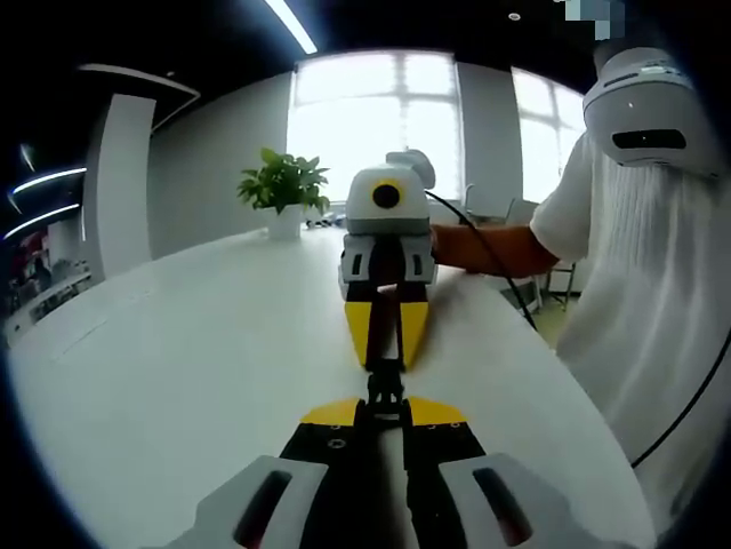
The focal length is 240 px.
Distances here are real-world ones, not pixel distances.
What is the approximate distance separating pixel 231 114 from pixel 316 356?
2.99 metres

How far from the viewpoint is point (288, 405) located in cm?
12.6

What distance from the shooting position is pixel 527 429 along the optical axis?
0.10m

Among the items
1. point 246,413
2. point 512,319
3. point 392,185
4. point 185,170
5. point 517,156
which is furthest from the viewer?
point 185,170

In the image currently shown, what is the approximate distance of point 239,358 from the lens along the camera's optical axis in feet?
0.55

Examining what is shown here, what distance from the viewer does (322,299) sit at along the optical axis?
286 mm

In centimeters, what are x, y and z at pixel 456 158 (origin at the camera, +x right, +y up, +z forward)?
(76.9, 122.3, 197.8)

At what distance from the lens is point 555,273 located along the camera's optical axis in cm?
213.4

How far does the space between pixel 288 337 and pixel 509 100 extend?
9.136 feet

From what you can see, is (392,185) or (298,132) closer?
(392,185)

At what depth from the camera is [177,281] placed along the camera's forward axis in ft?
1.21

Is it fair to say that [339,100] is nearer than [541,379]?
No

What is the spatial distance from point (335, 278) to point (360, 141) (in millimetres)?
2154

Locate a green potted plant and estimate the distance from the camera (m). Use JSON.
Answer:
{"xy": [286, 189], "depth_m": 0.754}

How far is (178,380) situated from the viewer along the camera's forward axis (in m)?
0.13

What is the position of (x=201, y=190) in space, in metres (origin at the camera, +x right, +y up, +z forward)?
(-2.007, 1.113, 2.090)

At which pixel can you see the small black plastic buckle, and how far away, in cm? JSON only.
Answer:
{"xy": [385, 386], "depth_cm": 13.7}

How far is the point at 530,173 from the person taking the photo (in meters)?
1.88

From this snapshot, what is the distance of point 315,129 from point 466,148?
4.830 ft

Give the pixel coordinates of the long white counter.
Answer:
(171,376)
